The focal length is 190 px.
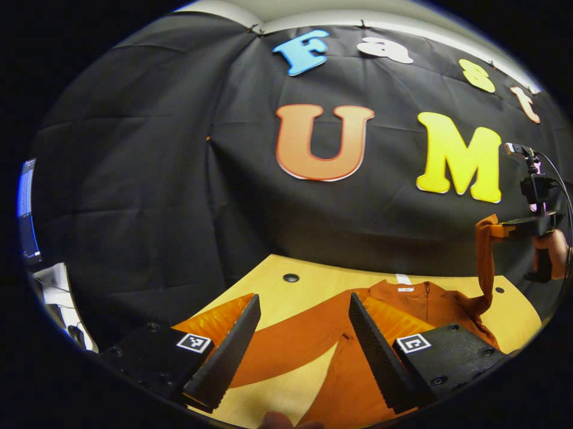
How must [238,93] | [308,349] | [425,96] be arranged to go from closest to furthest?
[308,349], [425,96], [238,93]

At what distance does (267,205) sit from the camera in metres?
0.641

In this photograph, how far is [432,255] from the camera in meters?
0.484

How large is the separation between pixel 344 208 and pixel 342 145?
217mm

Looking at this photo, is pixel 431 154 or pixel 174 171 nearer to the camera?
pixel 431 154

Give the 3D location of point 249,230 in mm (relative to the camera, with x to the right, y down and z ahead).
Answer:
(-139, 67, 709)

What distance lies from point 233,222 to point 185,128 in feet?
1.485

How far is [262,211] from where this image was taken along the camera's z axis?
0.659m

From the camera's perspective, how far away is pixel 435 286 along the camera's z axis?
42.9 cm

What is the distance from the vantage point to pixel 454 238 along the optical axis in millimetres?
431

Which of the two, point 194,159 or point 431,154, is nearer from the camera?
point 431,154

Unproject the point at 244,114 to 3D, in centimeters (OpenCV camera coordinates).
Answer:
(-16.1, -40.4, 58.7)

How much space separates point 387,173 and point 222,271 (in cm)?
72.4

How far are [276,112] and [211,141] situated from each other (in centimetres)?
27.0

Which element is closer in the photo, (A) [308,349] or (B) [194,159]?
(A) [308,349]

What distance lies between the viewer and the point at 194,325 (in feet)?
0.279

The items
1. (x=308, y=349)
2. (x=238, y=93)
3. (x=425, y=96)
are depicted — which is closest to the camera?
(x=308, y=349)

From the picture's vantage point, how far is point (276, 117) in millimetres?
566

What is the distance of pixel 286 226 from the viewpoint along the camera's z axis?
64.5 cm

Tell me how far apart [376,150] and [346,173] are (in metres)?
0.122

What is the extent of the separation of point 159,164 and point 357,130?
65.8 centimetres

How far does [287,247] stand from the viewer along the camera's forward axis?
682mm

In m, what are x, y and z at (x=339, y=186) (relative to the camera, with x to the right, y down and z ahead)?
(0.154, -0.096, 0.540)
